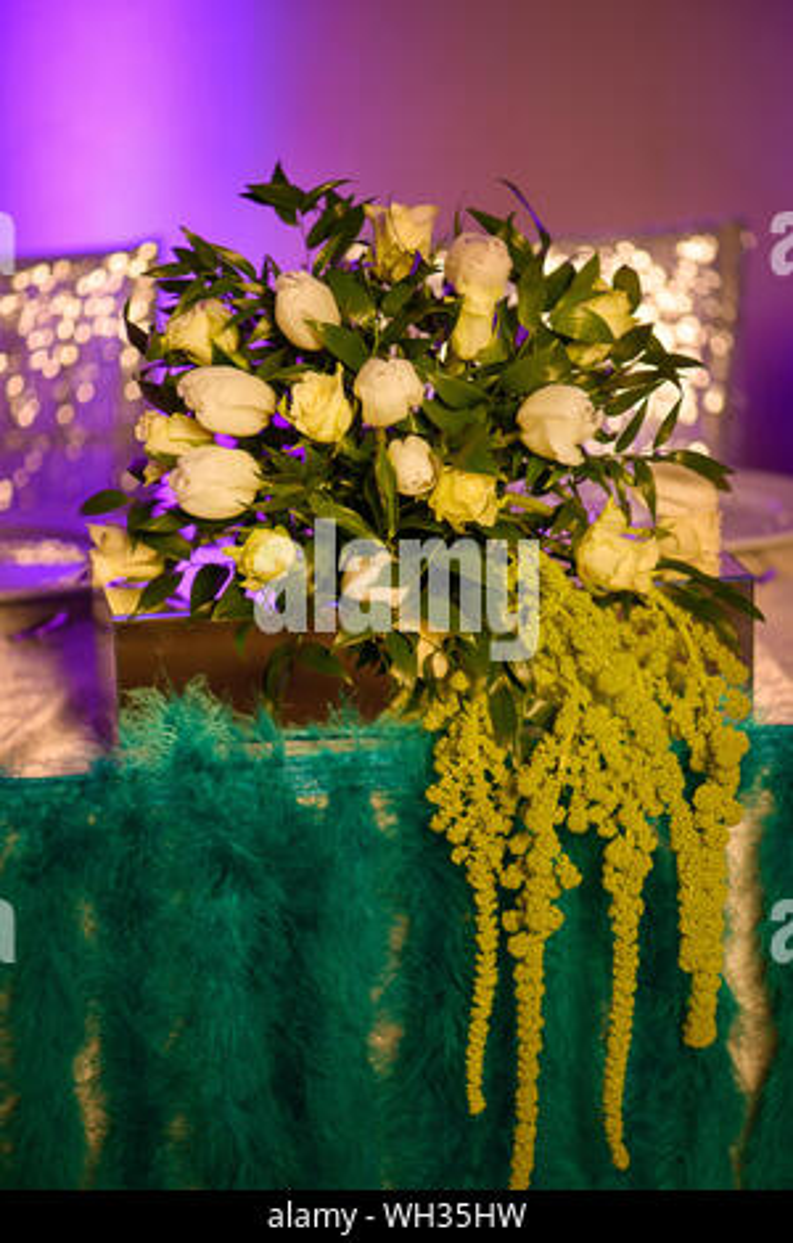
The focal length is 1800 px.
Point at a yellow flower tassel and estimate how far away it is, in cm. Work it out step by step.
Location: (609, 797)
Endpoints: (519, 1188), (635, 601)
Size in pixels = sqrt((635 - 519)^2 + (1188 - 601)^2) = 598 px
Real size: about 38.8 cm
Distance from the camera = focal length * real size / size in pixels = 1800 * 38.8 / 598 = 116.8 cm
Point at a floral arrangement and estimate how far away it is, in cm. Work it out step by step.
Location: (474, 461)
Endpoints: (268, 183), (712, 1032)
Size in pixels = sqrt((712 - 268)^2 + (1032 - 183)^2) = 958 px
Real size: about 65.9 cm
Distance from the camera = focal length * real size / size in pixels = 1800 * 65.9 / 958 = 123.8 cm
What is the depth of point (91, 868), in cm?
117.6
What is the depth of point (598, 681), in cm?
116.4
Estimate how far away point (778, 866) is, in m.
1.238
